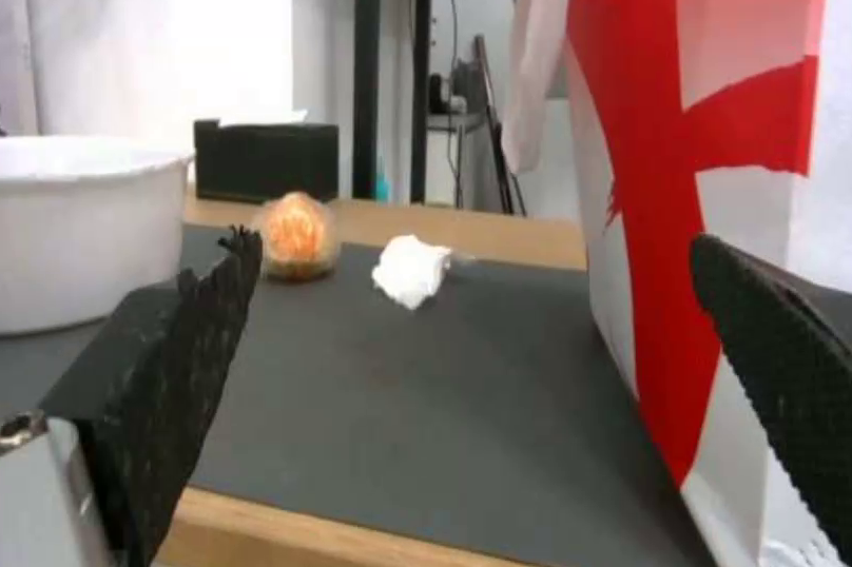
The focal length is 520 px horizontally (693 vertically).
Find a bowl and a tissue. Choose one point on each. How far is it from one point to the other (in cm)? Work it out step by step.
Bowl: pixel (50, 223), depth: about 35.4 cm
Tissue: pixel (411, 270), depth: about 50.6 cm
Gap in the image plane: about 24.6 cm
Depth gap = 50.6 - 35.4 = 15.2 cm
Straight-line distance = sqrt(gap in the image plane^2 + depth gap^2) = sqrt(24.6^2 + 15.2^2) = 28.9 cm
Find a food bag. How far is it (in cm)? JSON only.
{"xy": [294, 235], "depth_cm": 48.4}
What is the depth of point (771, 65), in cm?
18.0
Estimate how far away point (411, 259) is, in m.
0.513
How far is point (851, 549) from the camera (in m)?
0.078
